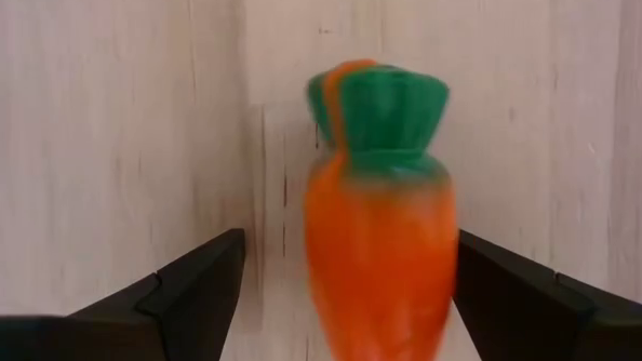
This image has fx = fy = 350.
Prompt: Tell me the distance between the camera and the orange carrot @ <379, 234>. [m]
Response: From the viewpoint of this photo, the orange carrot @ <379, 234> is 0.076 m away.

Prompt: Please compute the straight-line distance between the surface at <588, 259> and the surface at <192, 269>. [m]
Response: Going straight from the surface at <588, 259> to the surface at <192, 269> covers 0.115 m.

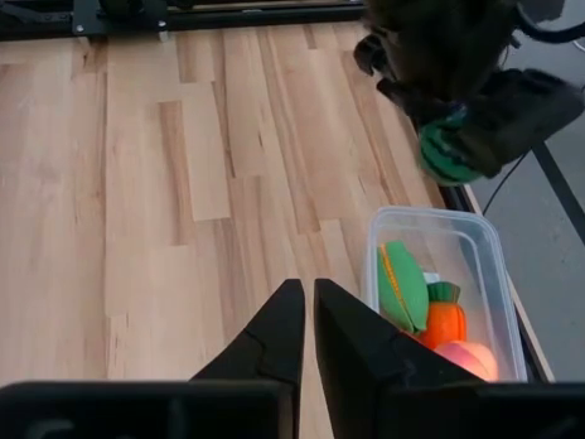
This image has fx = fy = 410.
Prompt: Tell me the distance between the camera and the carrot @ <444, 316>. [m]
Response: From the viewpoint of this photo, the carrot @ <444, 316> is 0.391 m away.

Prompt: Please compute the straight-line distance between the surface at <391, 338> and the carrot @ <444, 316>. [m]
Response: Going straight from the surface at <391, 338> to the carrot @ <444, 316> covers 0.350 m.

